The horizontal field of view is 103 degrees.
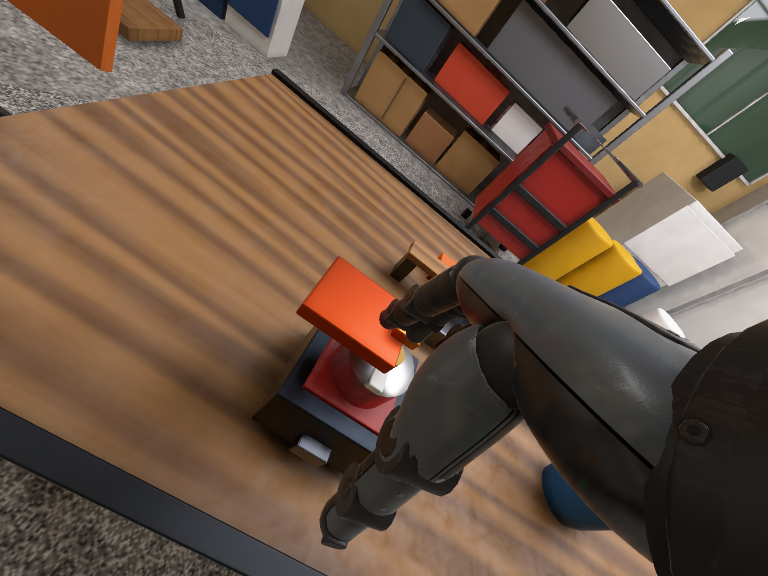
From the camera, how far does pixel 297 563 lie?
27.6 centimetres

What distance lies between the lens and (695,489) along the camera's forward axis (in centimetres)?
4.0

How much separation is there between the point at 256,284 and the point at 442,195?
9.815 ft

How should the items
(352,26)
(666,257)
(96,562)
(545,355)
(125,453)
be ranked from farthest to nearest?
(352,26), (666,257), (96,562), (125,453), (545,355)

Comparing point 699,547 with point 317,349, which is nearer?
point 699,547

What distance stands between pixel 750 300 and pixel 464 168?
10.164 feet

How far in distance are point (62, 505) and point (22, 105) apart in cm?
153.2

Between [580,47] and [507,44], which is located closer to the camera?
[580,47]

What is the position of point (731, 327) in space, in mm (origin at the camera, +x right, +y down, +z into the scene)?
(3413, 388, 2985)

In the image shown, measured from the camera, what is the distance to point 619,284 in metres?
3.00

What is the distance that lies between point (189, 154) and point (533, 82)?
3.18 m

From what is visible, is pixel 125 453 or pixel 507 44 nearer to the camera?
pixel 125 453

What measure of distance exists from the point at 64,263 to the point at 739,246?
16.346 feet

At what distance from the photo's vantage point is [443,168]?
3364 millimetres

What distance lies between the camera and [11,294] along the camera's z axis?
0.28 m

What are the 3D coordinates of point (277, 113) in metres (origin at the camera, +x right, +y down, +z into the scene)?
(-0.239, -0.391, 0.681)

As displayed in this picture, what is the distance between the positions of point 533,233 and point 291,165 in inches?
96.60

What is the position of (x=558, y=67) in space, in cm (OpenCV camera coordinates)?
(148.3, -187.4, 258.2)

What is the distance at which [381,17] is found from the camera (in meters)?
2.64

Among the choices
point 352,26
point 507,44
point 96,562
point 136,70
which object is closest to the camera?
point 96,562

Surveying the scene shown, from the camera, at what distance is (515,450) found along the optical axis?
0.52 meters

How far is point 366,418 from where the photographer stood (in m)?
0.30

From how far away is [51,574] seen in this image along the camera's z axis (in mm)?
697
